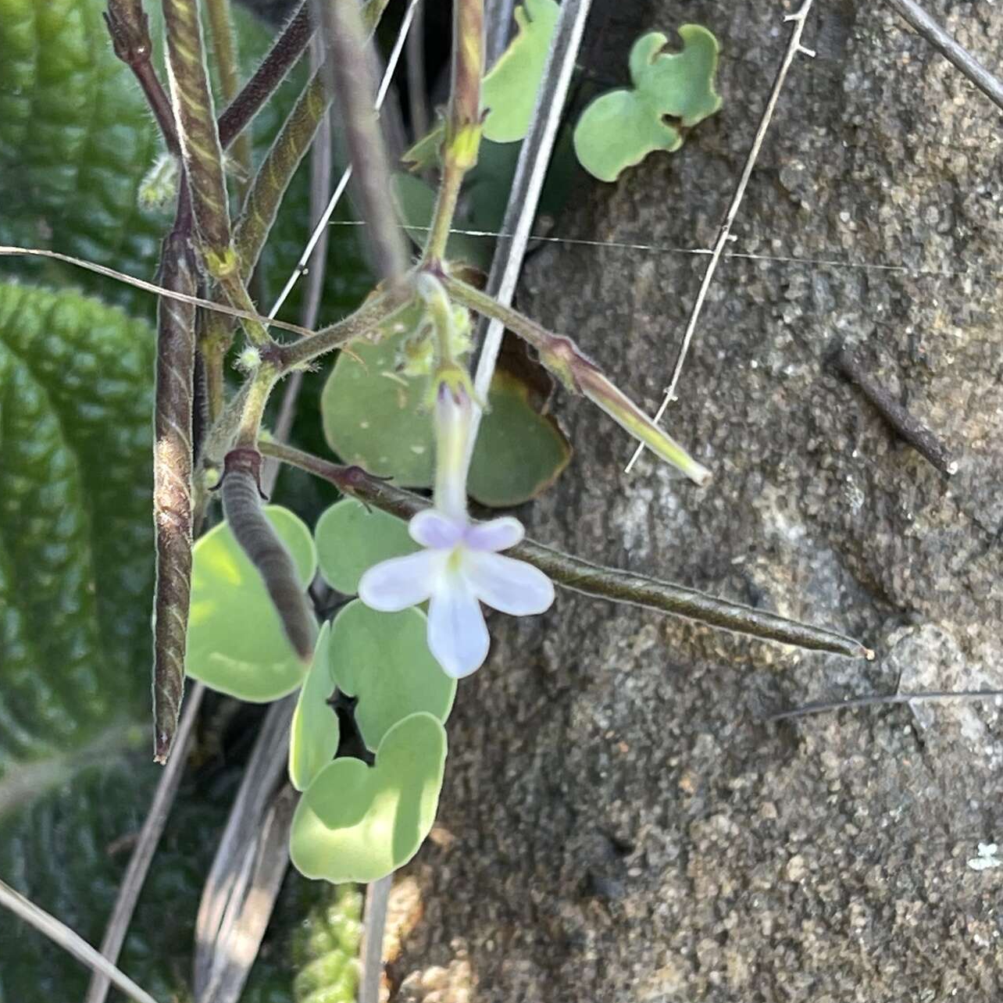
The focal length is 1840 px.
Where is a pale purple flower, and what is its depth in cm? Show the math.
Position in the image: (458, 557)
Edge pixels: (448, 387), (461, 675)
Span in the image = sqrt((461 - 448)^2 + (675 - 387)^2) = 288 px
Real span ≈ 1.6 cm
Depth = focal length * real span / span in the image = 1840 * 1.6 / 288 = 10.2 cm
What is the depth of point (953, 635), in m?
0.140
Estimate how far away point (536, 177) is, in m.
0.154
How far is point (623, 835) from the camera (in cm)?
14.4
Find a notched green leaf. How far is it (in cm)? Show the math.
Position in the image: (244, 615)
Edge pixels: (237, 697), (271, 505)
Span in the image = sqrt((271 - 237)^2 + (697 - 505)^2) = 195 px
Real span ≈ 1.5 cm
Depth = focal length * real span / span in the image = 1840 * 1.5 / 195 = 14.2 cm
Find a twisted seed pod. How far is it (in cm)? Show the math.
Position in the image: (265, 547)
Edge pixels: (229, 451), (309, 658)
Span in the image = sqrt((309 - 229)^2 + (658 - 451)^2) = 222 px
Real span ≈ 1.3 cm
Depth = focal length * real span / span in the image = 1840 * 1.3 / 222 = 10.8 cm
